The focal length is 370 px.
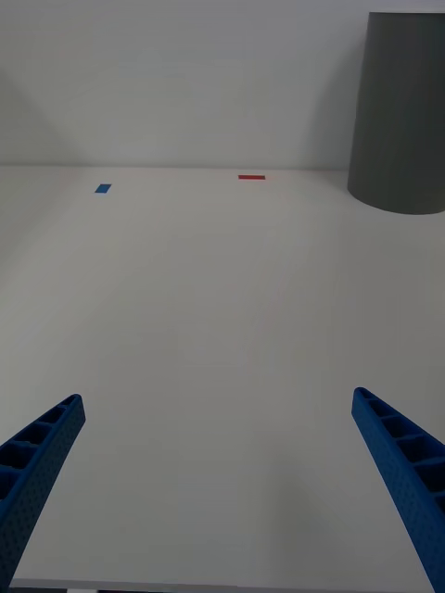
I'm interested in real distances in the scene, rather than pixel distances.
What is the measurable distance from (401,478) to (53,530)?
0.185m

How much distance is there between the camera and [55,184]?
1.872 feet

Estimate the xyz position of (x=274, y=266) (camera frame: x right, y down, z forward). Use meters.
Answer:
(0.058, -0.035, 0.396)

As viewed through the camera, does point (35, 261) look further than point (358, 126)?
No

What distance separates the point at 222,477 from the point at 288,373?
0.095 meters

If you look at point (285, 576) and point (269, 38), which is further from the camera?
point (269, 38)

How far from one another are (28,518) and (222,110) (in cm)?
60.3

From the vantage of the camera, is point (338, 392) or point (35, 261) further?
point (35, 261)

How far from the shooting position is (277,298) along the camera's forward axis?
0.353 meters

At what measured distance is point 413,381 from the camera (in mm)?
275

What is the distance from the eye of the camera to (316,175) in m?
0.614

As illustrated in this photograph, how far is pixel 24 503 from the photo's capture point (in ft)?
0.306

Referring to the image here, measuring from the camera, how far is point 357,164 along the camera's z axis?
51.8 centimetres

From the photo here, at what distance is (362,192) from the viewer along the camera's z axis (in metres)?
0.520

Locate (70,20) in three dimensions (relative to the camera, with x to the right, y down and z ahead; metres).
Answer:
(-0.216, -0.400, 0.520)

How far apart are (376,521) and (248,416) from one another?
94mm

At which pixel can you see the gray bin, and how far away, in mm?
(408,111), 424 mm

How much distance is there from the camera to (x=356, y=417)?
0.144 meters
